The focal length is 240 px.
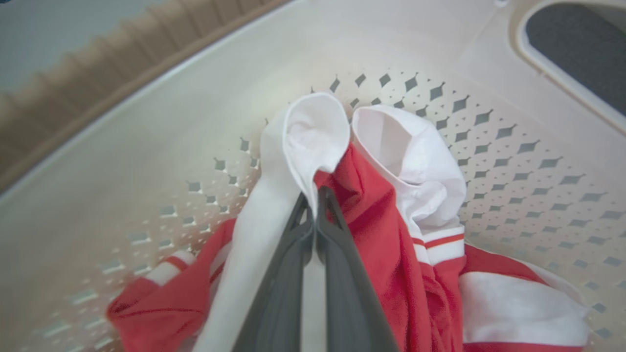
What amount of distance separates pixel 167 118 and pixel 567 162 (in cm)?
18.1

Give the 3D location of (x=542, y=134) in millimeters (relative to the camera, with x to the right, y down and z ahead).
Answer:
(115, -26, 115)

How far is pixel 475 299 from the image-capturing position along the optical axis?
0.462ft

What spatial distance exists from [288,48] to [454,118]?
0.102m

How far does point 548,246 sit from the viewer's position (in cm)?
14.2

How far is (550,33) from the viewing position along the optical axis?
0.090 metres

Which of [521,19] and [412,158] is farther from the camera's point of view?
[412,158]

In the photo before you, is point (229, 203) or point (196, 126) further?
point (229, 203)

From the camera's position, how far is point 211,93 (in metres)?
0.078

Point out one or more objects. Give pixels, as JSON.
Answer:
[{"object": "clothing", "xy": [313, 141]}]

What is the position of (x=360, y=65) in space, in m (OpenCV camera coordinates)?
(0.022, -0.059, 0.116)

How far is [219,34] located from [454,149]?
143 mm

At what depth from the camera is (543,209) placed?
13.6 cm

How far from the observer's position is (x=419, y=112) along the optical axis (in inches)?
5.60

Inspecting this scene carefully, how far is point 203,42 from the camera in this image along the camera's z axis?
6.7 cm

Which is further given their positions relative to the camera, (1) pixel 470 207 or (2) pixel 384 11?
(1) pixel 470 207

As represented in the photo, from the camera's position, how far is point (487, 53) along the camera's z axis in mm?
105

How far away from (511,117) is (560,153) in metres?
0.030
